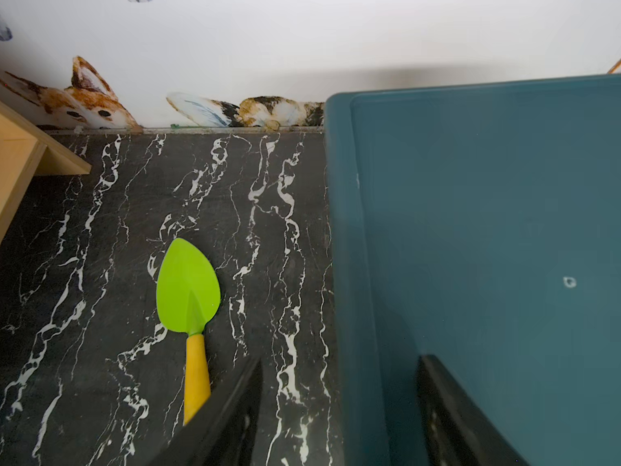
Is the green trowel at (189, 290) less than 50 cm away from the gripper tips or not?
Yes
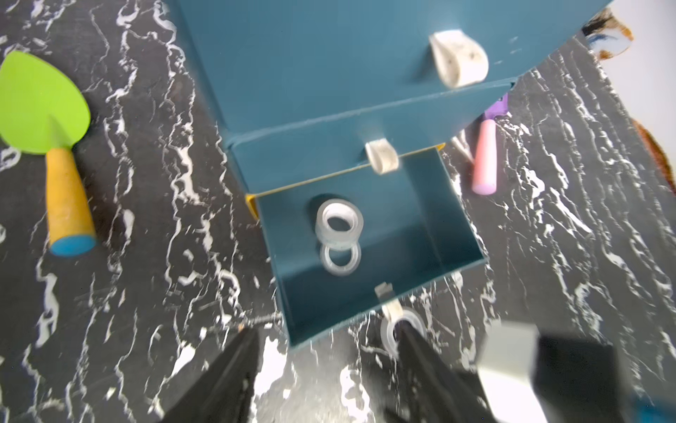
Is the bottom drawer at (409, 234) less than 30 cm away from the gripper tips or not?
Yes
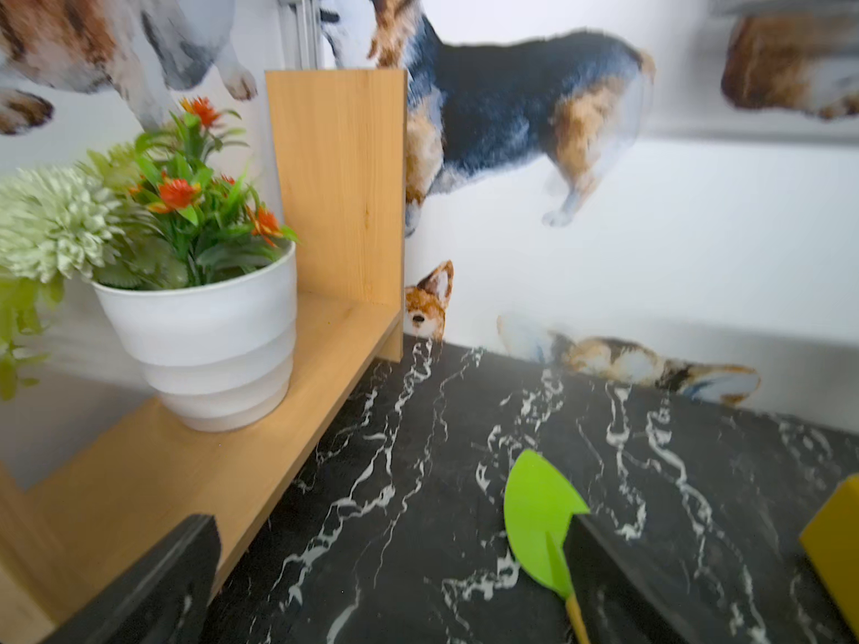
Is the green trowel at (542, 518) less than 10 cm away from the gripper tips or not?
No
